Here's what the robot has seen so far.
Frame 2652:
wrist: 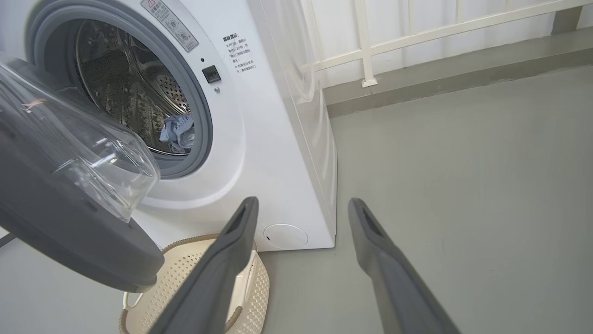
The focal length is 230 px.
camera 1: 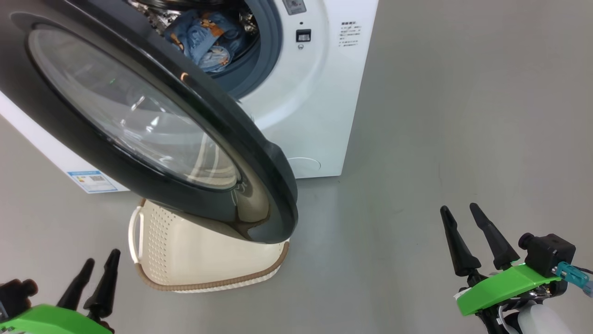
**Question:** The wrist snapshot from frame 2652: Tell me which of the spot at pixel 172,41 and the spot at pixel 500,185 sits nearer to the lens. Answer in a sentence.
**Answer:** When the spot at pixel 172,41 and the spot at pixel 500,185 are compared by distance to the camera, the closer is the spot at pixel 172,41.

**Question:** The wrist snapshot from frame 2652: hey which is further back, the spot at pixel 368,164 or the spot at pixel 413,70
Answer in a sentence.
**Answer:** Ranking the spot at pixel 368,164 and the spot at pixel 413,70 by depth, the farther comes out as the spot at pixel 413,70.

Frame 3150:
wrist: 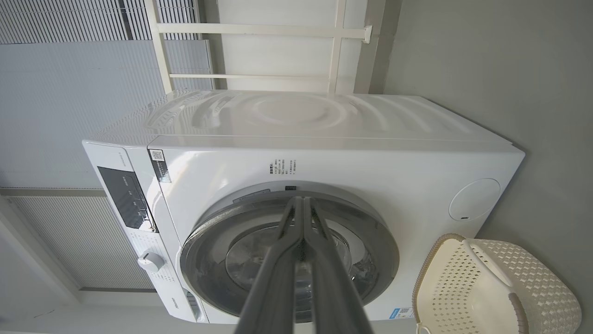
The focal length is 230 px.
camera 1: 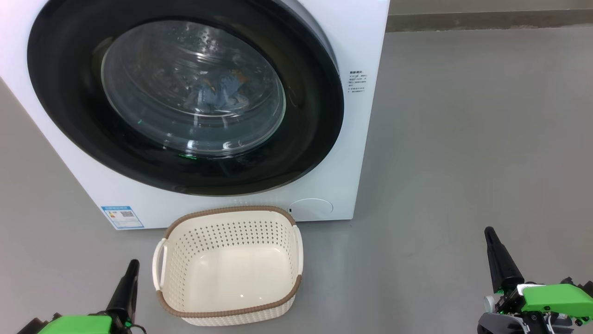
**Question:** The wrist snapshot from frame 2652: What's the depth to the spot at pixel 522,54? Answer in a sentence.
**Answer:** The distance from the camera to the spot at pixel 522,54 is 0.838m.

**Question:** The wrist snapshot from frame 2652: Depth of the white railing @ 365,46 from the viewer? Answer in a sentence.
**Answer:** The distance from the camera to the white railing @ 365,46 comes out to 0.933m.

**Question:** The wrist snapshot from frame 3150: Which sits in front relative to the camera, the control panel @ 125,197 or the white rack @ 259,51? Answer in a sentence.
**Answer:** When the control panel @ 125,197 and the white rack @ 259,51 are compared by distance to the camera, the closer is the control panel.

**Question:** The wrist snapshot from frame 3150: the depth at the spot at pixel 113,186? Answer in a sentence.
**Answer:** From the lens, the spot at pixel 113,186 is about 0.404m away.

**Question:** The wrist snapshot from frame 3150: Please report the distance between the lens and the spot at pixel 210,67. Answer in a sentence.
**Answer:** The scene depth at the spot at pixel 210,67 is 0.992m.

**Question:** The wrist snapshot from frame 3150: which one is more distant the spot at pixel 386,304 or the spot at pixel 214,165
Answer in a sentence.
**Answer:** In terms of distance to the camera, between the spot at pixel 386,304 and the spot at pixel 214,165 the larger belongs to the spot at pixel 386,304.

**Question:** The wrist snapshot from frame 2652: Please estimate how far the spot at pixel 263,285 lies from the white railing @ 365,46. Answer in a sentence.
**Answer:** Taking depth into account, the spot at pixel 263,285 and the white railing @ 365,46 are 0.952m apart.

